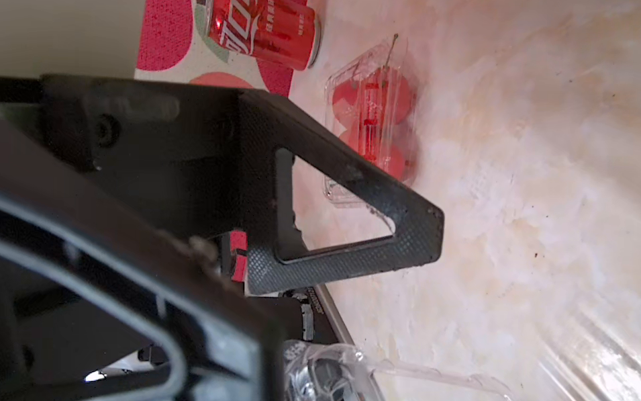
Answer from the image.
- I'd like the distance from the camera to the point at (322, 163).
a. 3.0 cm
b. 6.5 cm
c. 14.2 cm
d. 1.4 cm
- c
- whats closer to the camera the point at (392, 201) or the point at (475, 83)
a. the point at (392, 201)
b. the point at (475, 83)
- a
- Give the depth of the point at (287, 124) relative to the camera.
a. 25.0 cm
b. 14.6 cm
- b
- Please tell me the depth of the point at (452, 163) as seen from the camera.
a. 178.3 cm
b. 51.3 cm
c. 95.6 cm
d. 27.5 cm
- d
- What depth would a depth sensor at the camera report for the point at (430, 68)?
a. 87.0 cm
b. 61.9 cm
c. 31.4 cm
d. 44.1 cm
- c
